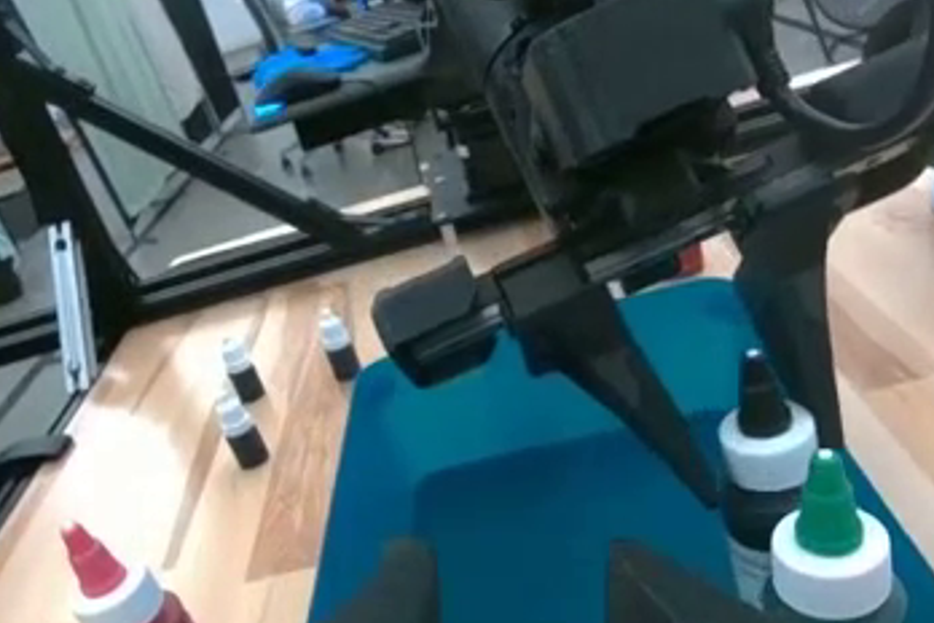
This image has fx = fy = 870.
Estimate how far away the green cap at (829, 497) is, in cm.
20.7
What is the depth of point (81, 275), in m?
0.743
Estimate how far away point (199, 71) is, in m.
5.105
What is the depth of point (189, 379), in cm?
66.4
